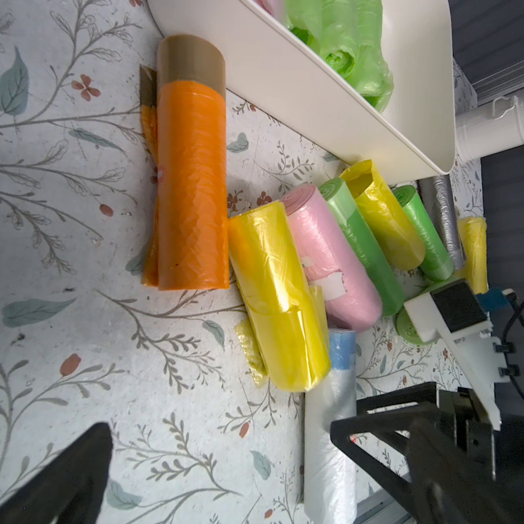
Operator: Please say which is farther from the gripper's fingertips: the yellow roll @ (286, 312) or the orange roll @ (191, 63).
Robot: the orange roll
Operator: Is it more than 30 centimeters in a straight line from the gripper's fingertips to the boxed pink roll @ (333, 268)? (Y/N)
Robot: N
